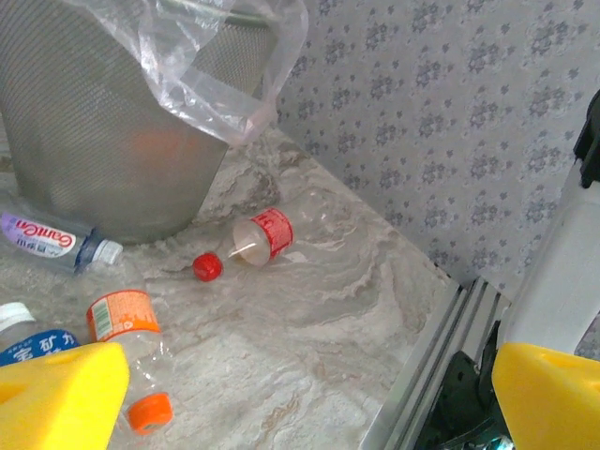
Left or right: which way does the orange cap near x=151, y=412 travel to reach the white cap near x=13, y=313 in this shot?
left
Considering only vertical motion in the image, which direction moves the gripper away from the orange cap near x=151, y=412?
up
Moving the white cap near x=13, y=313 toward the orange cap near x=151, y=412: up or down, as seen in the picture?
down
